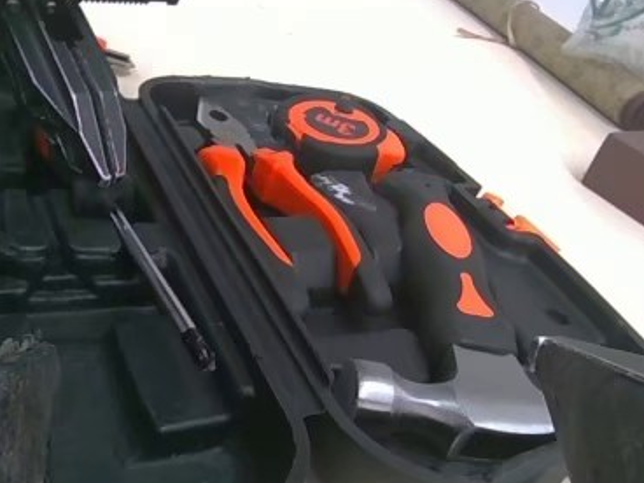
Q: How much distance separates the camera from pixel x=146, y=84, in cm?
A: 34.0 cm.
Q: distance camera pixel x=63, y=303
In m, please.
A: 0.217 m.
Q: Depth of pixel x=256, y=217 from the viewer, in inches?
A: 10.5 in.
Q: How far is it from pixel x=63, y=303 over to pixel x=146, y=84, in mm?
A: 157 mm.
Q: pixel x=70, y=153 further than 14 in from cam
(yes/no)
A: No.
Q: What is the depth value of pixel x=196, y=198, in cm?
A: 26.6 cm.
